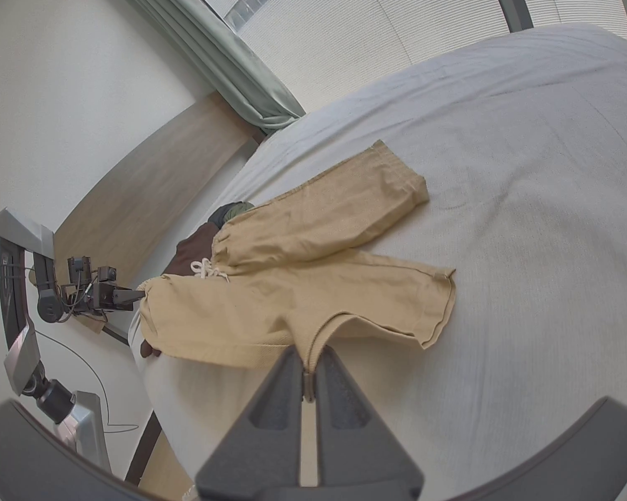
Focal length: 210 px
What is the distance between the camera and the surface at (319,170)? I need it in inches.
Approx. 20.5 in
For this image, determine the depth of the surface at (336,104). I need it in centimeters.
Approx. 92.4 cm
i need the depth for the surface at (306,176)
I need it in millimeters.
Approx. 550 mm
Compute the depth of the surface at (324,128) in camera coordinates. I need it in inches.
Approx. 29.5 in
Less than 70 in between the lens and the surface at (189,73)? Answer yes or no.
Yes
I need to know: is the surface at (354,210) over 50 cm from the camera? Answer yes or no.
No
